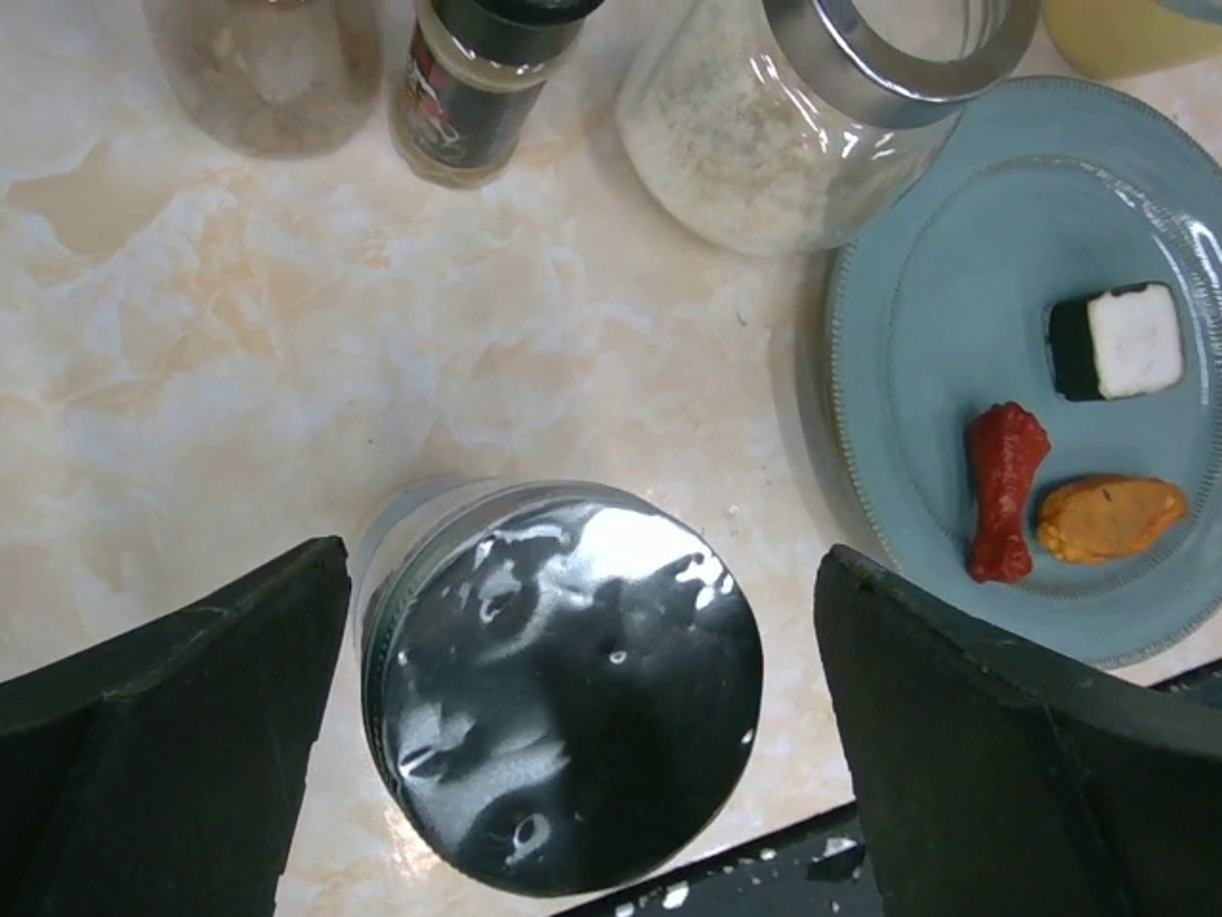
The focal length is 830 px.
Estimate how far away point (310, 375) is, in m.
0.25
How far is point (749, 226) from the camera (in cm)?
24.6
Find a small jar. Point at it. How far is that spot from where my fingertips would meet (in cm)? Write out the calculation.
Where the fingertips would meet: at (572, 566), depth ≈ 14.9 cm
Small jar: at (270, 62), depth ≈ 24.2 cm
Forward = object depth - fingertip depth = 24.2 - 14.9 = 9.3 cm
Right of the fingertips ≈ -8.9 cm
Down from the fingertips ≈ -13.6 cm
Straight-line distance = √(forward² + right² + down²) = √(9.3² + (-8.9)² + (-13.6)²) = 18.7 cm
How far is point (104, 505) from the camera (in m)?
0.23
